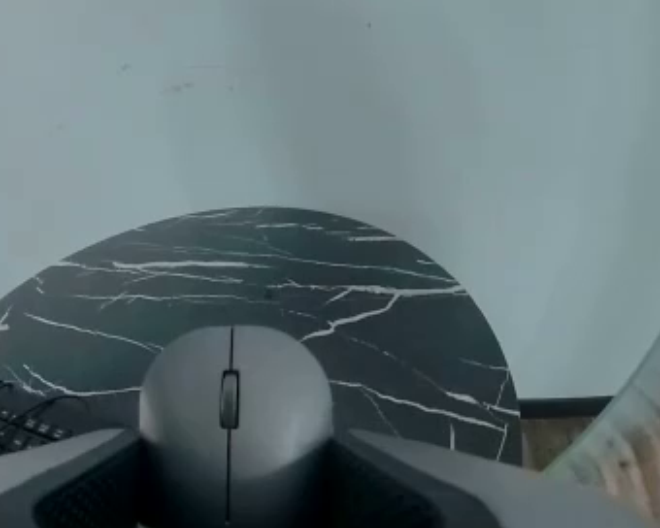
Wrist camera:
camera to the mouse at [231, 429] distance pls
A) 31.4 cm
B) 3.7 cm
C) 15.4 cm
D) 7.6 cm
D
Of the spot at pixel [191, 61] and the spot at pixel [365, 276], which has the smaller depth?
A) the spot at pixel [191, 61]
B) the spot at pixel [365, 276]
B
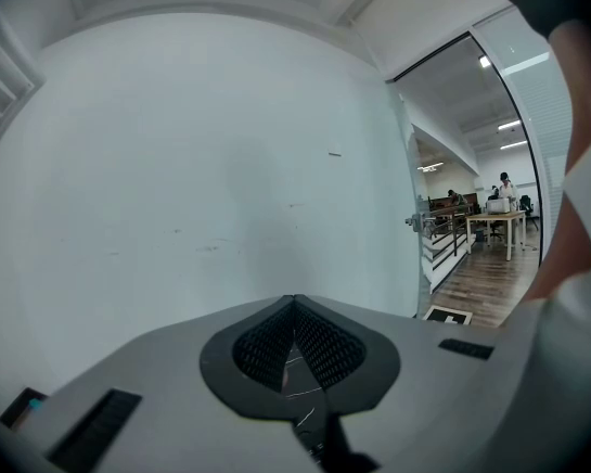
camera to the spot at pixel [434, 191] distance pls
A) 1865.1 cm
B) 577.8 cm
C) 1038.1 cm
B
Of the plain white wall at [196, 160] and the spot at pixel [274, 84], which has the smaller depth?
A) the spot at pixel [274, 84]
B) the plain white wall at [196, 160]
B
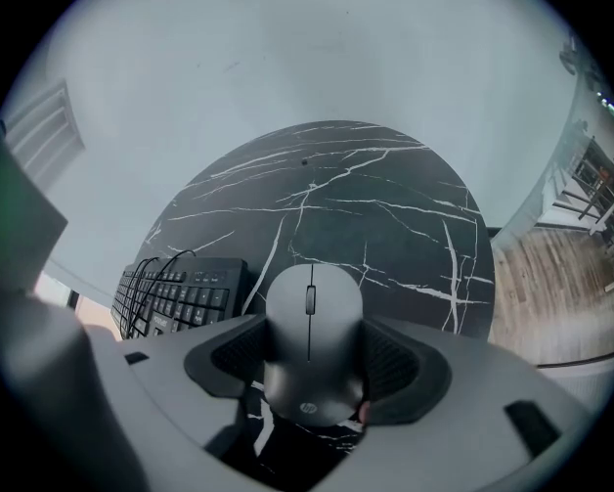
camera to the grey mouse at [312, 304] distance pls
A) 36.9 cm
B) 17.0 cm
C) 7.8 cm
C
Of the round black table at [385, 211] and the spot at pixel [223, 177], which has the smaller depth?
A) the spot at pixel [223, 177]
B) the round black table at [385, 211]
B
